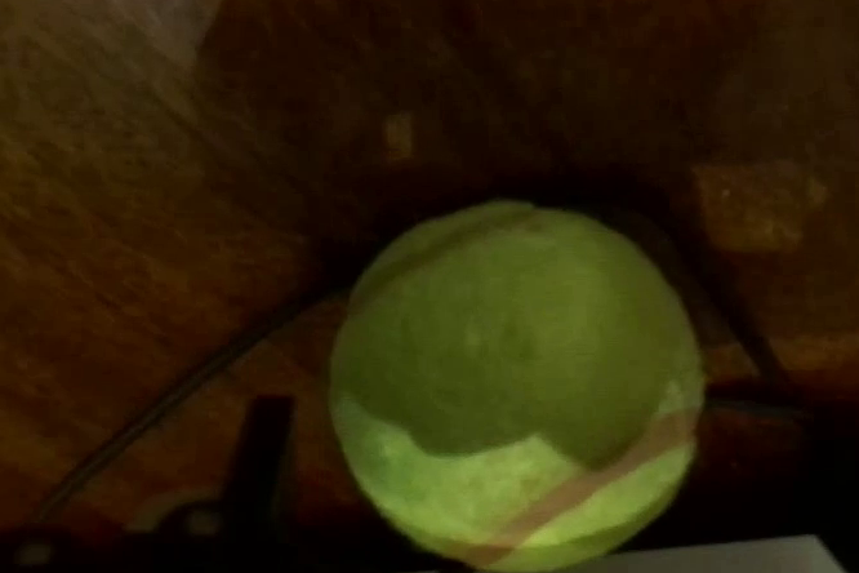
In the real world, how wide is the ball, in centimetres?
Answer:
About 6.1 centimetres
